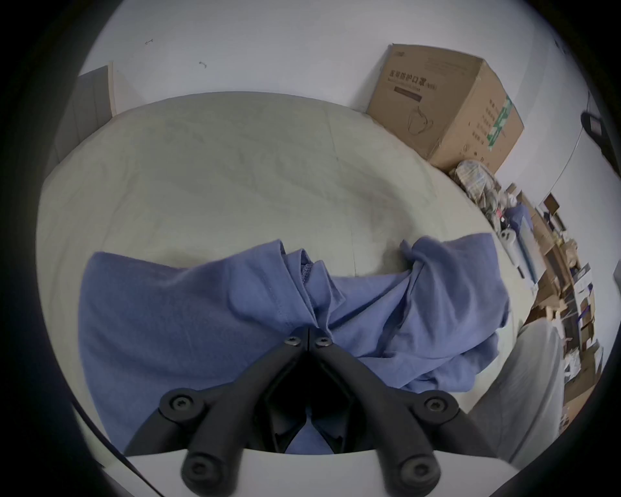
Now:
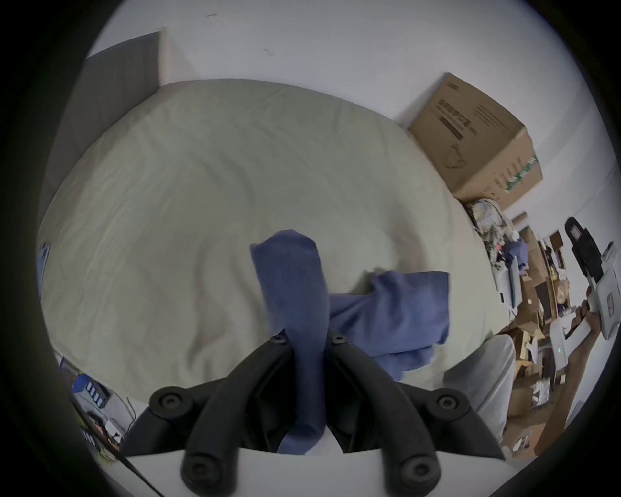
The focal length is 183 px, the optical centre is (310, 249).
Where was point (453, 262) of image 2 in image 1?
[450, 230]
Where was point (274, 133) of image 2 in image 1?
[184, 126]
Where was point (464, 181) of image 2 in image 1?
[437, 142]
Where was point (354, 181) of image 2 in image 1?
[267, 145]
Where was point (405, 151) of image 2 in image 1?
[358, 125]
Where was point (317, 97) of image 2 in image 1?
[255, 96]
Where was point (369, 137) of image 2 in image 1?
[308, 114]
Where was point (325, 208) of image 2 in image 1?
[208, 177]
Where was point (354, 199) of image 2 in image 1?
[262, 161]
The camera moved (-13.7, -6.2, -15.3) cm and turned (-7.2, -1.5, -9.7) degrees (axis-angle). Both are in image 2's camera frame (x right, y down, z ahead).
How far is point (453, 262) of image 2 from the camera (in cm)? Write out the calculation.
Same point in image 1: (450, 230)
Lens distortion: too large to triangulate
Estimated depth ~ 41.7 cm
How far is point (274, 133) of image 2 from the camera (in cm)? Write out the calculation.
Same point in image 1: (184, 126)
Lens distortion: too large to triangulate
Estimated depth ~ 41.7 cm
